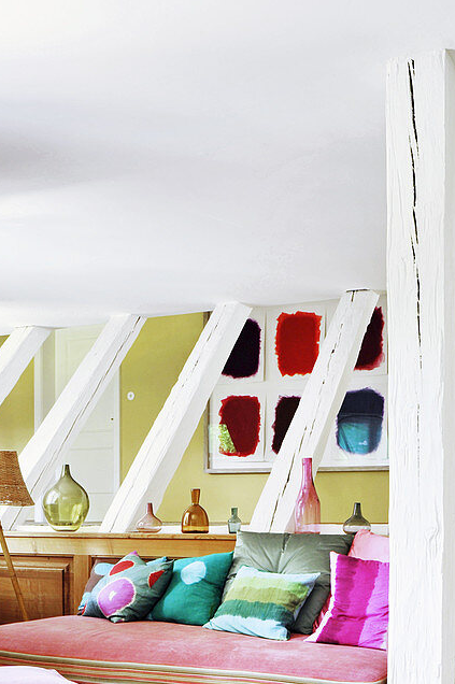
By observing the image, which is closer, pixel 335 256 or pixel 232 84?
pixel 232 84

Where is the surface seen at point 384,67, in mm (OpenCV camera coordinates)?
(521, -908, 3370)

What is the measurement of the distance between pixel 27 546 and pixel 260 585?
2168mm

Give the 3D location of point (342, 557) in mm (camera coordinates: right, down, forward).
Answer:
(499, 935, 4241)

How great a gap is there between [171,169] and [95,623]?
2188mm

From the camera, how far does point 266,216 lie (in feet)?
16.1

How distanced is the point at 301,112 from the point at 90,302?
10.6 feet

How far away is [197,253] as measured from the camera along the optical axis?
5.50 metres

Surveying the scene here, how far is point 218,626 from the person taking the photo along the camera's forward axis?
4.38 metres

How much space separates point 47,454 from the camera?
6654 mm

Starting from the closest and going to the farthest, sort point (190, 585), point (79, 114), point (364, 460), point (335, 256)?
point (79, 114)
point (190, 585)
point (335, 256)
point (364, 460)

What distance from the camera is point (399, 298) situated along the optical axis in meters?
3.28

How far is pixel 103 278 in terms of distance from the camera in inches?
236

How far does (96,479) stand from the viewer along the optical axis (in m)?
8.43

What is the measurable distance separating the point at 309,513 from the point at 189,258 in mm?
1595

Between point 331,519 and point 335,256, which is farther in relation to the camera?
point 331,519

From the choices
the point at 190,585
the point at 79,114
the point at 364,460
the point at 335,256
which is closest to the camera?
the point at 79,114

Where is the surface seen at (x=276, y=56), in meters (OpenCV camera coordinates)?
(0.16, -0.92, 3.27)

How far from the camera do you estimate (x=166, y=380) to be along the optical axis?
27.2 feet

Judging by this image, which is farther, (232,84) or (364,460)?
(364,460)

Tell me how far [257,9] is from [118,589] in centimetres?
297

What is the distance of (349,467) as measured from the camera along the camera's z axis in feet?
24.2

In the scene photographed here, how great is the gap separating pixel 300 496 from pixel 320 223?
163cm
